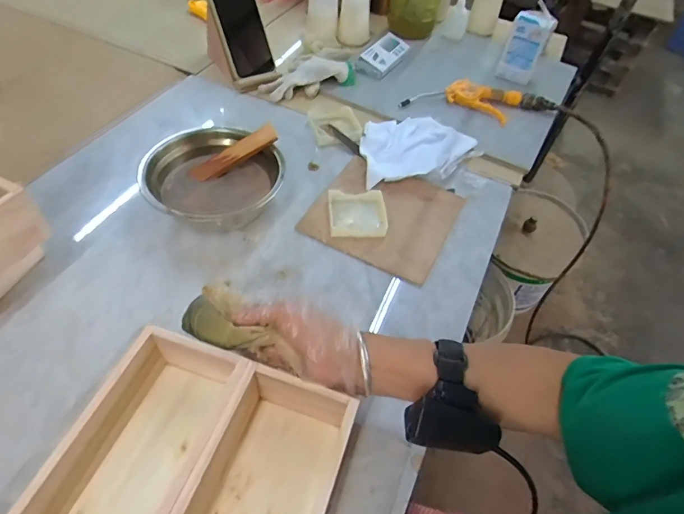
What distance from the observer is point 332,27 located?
88.3 centimetres

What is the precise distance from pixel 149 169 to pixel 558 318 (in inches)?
52.30

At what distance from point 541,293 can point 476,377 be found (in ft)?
3.573

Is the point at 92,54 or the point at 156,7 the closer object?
the point at 92,54

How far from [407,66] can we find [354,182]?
0.444m

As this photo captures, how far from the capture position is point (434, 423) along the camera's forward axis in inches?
13.01

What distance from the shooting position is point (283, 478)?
1.219ft

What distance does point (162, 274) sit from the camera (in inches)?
19.91

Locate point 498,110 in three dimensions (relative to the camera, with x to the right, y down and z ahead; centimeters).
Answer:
(28.1, -26.3, 77.4)

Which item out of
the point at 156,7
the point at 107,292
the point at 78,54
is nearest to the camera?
the point at 107,292

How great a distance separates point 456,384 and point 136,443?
0.285m

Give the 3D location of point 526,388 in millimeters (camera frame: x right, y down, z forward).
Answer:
(148, 106, 347)

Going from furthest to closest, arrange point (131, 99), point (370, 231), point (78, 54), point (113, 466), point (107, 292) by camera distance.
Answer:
point (78, 54), point (131, 99), point (370, 231), point (107, 292), point (113, 466)

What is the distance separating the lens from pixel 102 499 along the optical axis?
1.156 ft

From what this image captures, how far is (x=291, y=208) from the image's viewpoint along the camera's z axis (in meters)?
0.611

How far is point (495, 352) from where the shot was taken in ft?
1.184

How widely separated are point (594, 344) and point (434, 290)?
1137mm

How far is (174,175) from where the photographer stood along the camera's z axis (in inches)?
22.69

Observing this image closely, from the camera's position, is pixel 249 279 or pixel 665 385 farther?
pixel 249 279

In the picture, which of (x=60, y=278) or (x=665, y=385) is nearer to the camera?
(x=665, y=385)

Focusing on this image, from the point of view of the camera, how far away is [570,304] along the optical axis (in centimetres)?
149.6

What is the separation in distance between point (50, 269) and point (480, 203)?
0.562m

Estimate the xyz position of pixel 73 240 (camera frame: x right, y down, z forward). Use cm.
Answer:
(-33.3, -2.1, 53.5)
